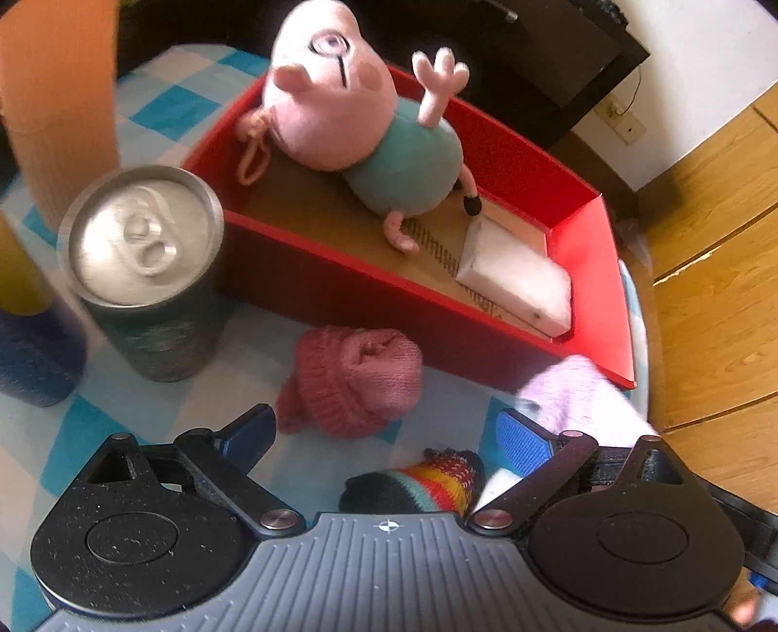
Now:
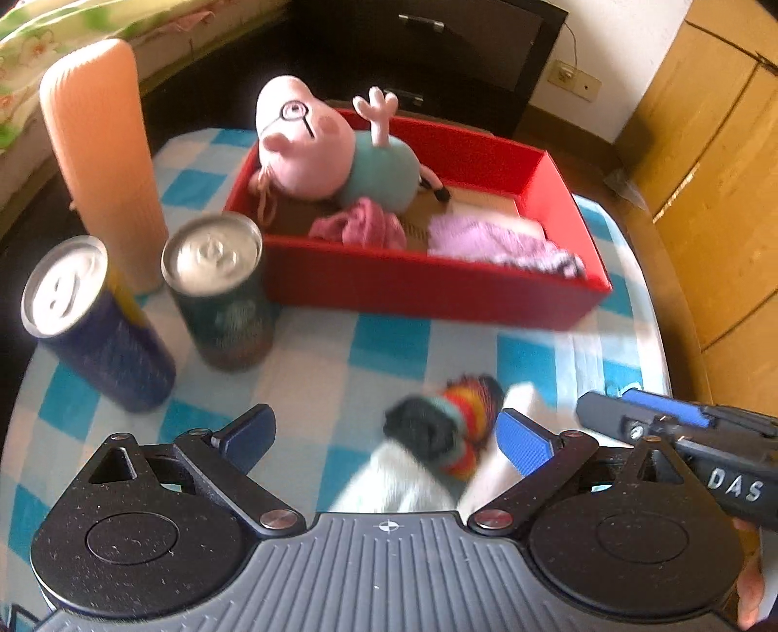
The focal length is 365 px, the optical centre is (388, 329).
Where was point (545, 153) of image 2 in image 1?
[599, 195]
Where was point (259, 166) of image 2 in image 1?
[259, 105]
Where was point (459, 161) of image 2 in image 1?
[502, 171]
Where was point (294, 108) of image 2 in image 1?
[332, 41]
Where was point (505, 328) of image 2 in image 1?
[500, 394]
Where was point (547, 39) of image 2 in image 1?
[618, 72]
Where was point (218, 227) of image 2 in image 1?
[164, 190]
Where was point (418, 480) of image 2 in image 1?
hidden
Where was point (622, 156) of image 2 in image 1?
[641, 208]
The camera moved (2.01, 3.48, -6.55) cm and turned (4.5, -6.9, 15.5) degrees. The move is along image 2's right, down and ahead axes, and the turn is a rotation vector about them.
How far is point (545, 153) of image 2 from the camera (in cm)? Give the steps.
In image 1: (599, 195)
Lens distortion: too large to triangulate
Estimated depth ~ 33.1 cm
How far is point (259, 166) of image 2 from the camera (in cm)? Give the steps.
In image 1: (259, 105)
Lens distortion: too large to triangulate
Estimated depth ~ 24.4 cm
